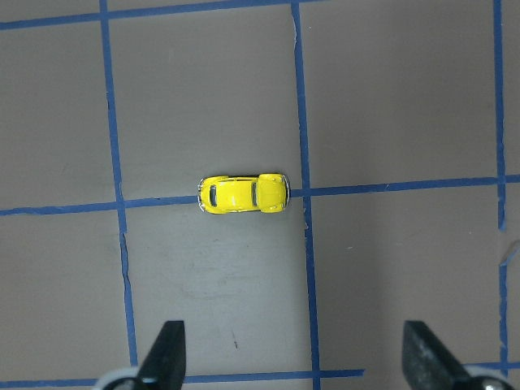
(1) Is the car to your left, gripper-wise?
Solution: Yep.
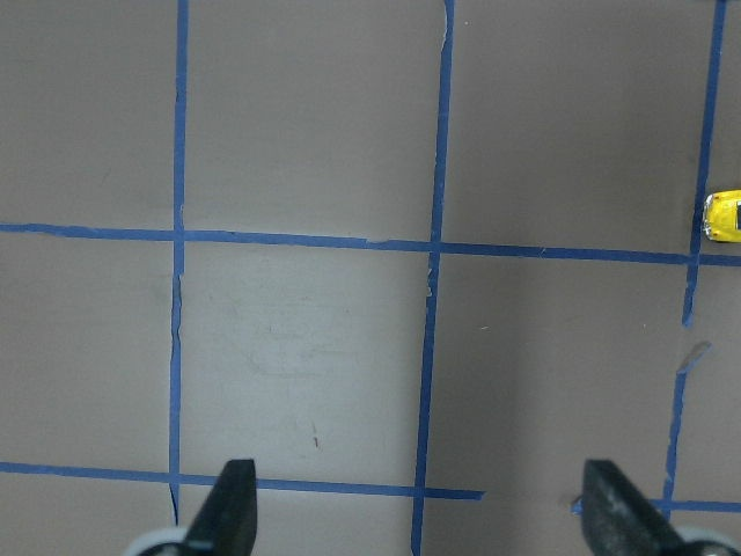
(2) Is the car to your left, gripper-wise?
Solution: Nope.
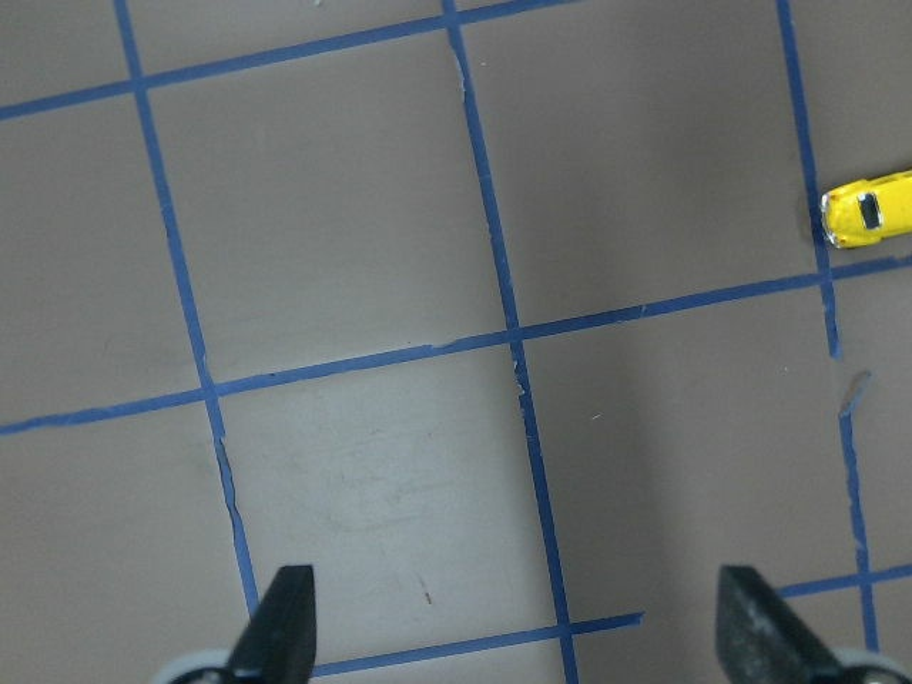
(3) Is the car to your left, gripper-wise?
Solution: Nope.
